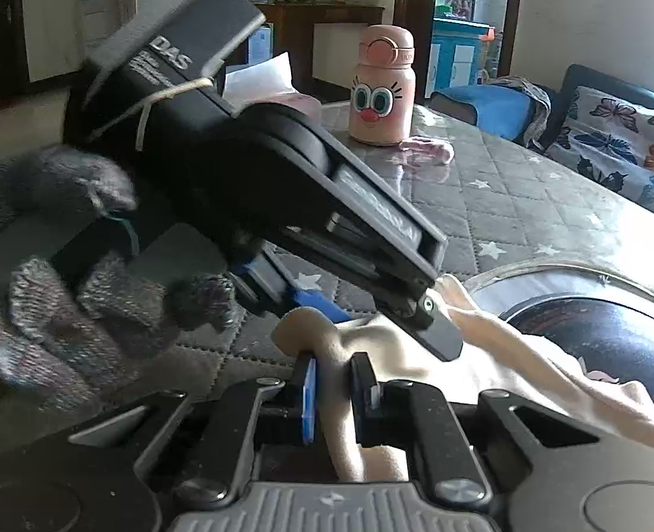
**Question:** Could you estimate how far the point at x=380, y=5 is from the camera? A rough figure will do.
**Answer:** 95 inches.

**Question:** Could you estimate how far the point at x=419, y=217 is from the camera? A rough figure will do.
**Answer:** 6 inches.

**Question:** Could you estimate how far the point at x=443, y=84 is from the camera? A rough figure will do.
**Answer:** 127 inches.

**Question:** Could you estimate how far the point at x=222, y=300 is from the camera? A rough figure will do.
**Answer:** 6 inches.

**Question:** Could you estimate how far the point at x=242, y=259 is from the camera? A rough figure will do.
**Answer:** 7 inches.

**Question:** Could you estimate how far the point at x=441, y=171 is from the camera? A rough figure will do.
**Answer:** 19 inches.

